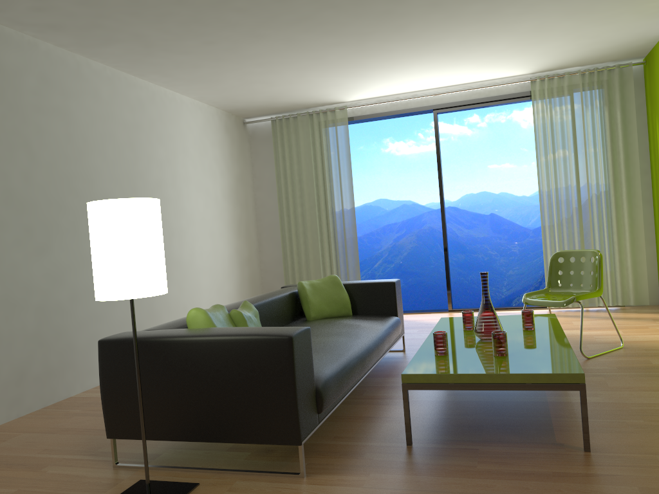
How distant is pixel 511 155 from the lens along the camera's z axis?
12.4m

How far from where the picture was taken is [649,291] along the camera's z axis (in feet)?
20.3

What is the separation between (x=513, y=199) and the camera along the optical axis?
40.8ft

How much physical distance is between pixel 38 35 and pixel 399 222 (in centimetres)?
971

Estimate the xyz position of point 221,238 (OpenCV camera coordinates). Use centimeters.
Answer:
(-125, -10, 659)

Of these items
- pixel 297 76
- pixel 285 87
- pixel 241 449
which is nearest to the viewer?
pixel 241 449

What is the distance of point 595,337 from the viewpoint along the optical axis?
15.7 ft

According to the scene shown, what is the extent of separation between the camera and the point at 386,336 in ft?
13.1

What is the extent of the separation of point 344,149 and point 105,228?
5014 mm

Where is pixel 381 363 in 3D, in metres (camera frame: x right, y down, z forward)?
(0.41, 0.91, 4.49)

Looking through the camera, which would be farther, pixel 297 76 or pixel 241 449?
pixel 297 76

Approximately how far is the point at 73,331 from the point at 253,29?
2.65 m

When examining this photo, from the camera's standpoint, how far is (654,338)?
181 inches

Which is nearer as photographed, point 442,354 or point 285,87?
point 442,354

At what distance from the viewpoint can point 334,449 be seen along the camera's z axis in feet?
9.06

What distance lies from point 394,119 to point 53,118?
959 cm

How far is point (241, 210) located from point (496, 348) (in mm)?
4743

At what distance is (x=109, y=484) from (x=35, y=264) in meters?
2.03

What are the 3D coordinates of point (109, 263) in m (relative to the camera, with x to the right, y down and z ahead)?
(-0.86, 0.06, 2.23)

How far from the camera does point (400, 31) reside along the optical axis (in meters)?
4.61

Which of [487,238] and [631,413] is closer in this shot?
[631,413]

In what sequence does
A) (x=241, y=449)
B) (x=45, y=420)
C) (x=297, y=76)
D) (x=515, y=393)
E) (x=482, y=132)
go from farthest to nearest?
(x=482, y=132) → (x=297, y=76) → (x=45, y=420) → (x=515, y=393) → (x=241, y=449)

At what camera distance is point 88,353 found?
4.42 metres
